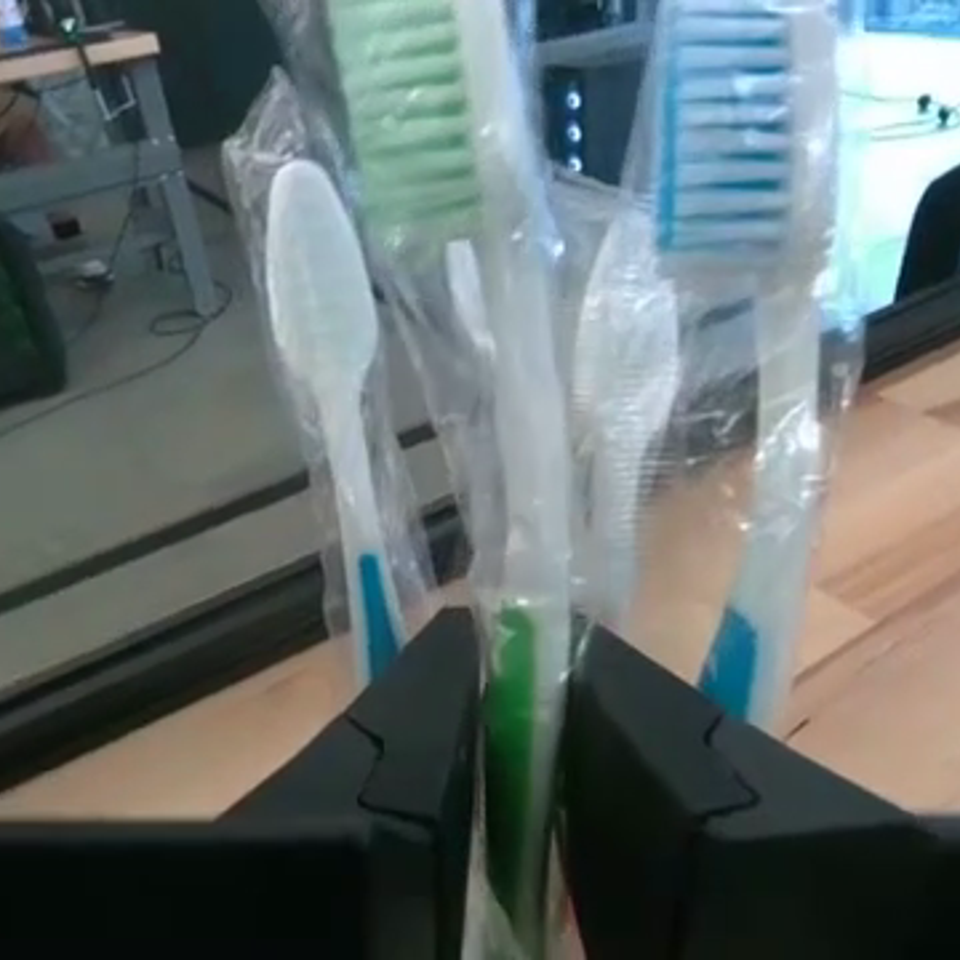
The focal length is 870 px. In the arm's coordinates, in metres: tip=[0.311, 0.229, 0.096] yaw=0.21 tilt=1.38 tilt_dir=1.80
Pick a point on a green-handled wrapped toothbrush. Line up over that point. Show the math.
Green-handled wrapped toothbrush: at (529, 401)
Going straight down, the gripper lands at: (511, 638)
Offset right in the picture ~ 0.003 m
Offset up in the picture ~ -0.011 m (measured parallel to the ground, though from here the point appears above the landing spot)
Picture right, in the arm's axes = (cos(yaw), sin(yaw)) = (cos(0.21), sin(0.21)) = (0.978, 0.208)
Picture up, in the arm's axes = (-sin(yaw), cos(yaw)) = (-0.208, 0.978)
Move = offset right * picture right + offset up * picture up = 0.003 * (0.978, 0.208) + (-0.011) * (-0.208, 0.978) = (0.005, -0.010) m
Goal = tip + move = (0.311, 0.229) + (0.005, -0.010) = (0.316, 0.219) m
Length of the move = sqrt(0.005**2 + (-0.010)**2) = 0.011 m
Lined up already (within 0.02 m)? 0.011 < 0.02, so yes
